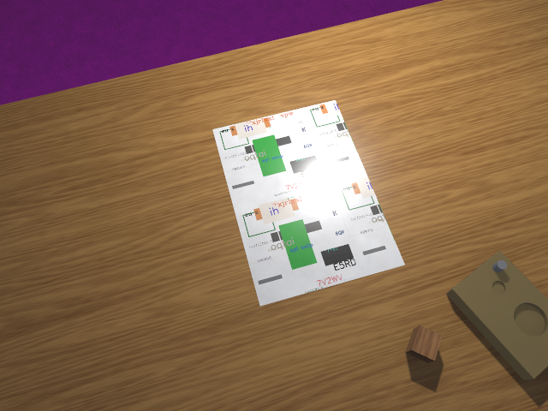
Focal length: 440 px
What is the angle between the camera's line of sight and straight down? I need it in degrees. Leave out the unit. 25
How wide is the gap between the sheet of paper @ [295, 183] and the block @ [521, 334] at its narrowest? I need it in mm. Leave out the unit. 65
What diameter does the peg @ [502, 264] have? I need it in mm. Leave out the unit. 13
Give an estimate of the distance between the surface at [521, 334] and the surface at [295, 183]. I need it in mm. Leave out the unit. 358
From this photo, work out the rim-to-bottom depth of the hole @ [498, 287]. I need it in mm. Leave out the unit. 4
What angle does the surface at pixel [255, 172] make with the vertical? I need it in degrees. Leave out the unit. 90
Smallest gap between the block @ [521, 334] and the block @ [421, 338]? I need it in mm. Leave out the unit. 54
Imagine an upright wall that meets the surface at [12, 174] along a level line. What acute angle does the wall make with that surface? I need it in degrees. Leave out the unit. 90
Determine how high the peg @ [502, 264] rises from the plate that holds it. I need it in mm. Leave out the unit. 15
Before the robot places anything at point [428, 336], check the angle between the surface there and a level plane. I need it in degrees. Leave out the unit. 0
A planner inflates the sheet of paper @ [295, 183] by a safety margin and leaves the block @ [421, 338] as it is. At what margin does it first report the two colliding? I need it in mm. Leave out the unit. 84
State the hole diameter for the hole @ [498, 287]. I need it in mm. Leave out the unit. 17
